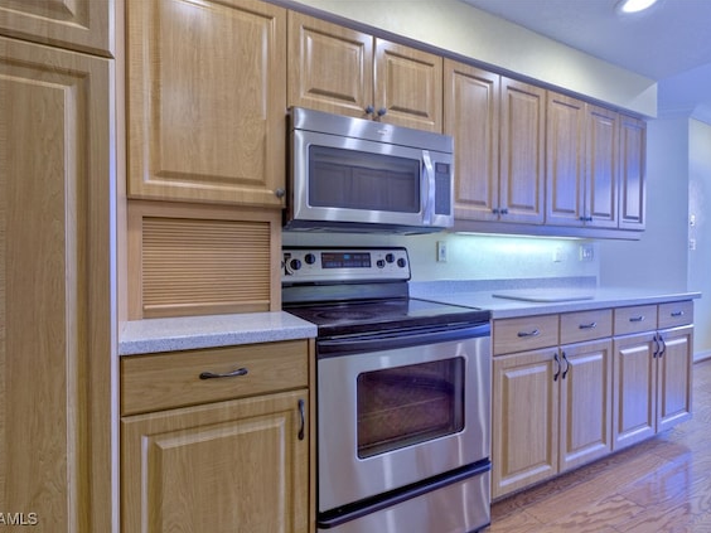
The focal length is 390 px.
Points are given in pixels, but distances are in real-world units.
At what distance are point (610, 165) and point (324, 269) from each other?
209 centimetres

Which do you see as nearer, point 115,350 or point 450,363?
point 115,350

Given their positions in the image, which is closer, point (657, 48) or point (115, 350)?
point (115, 350)

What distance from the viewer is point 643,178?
279 cm

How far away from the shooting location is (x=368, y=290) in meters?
1.92

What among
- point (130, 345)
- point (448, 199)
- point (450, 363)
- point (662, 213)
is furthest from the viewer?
point (662, 213)

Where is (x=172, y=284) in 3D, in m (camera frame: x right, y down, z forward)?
(-0.68, 0.07, 1.46)

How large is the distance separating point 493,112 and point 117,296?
1910 mm

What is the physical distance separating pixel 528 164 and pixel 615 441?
1.57 m

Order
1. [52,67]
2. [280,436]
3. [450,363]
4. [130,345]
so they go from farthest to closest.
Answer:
[450,363] > [280,436] > [130,345] > [52,67]

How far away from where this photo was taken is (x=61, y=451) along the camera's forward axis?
35.4 inches

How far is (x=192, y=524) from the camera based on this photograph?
1.13 m

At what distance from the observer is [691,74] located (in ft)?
10.1

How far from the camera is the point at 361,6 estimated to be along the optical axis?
1.65 metres

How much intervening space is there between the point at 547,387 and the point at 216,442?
1.47 metres

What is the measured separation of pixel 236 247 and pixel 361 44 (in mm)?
1017

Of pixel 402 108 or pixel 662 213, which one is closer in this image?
pixel 402 108

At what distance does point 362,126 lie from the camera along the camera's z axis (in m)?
1.63

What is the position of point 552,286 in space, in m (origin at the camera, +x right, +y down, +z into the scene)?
(1.40, 0.14, 2.79)

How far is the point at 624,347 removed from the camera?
7.01 feet

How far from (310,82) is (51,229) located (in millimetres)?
1094

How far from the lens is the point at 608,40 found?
2236 mm

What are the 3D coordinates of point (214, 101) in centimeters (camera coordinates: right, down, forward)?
(-51, -60, 142)
